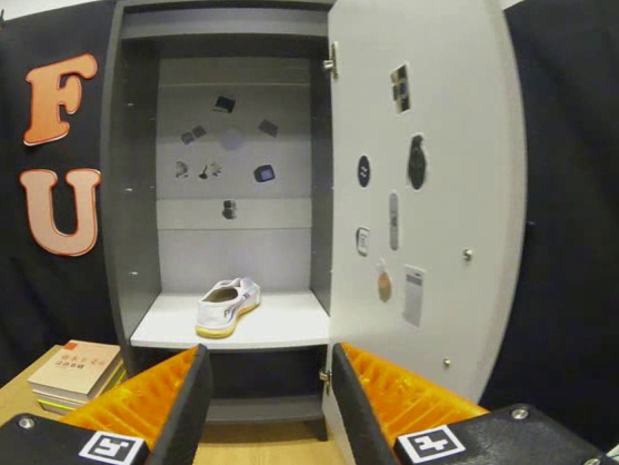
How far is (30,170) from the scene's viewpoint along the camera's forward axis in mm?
920

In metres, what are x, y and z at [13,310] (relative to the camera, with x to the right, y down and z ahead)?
(-1.023, 0.357, 0.950)

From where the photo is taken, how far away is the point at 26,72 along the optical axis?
85.7cm

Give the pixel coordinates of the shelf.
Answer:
[275,328]

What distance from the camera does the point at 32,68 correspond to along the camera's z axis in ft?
2.816

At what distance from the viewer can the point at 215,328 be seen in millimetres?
682

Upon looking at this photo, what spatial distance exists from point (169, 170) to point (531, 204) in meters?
1.047

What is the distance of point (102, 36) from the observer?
2.877ft

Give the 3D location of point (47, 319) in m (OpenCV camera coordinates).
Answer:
(-0.900, 0.382, 1.005)

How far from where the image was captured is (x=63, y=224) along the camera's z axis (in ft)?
3.162

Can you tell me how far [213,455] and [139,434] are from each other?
804mm

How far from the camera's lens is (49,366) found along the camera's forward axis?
2.451 ft

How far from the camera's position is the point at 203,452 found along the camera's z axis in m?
0.674

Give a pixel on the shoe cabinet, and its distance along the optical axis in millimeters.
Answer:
(219, 150), 851 millimeters

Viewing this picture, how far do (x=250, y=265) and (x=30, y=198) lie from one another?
0.781 meters

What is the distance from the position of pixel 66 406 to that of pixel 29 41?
4.489ft
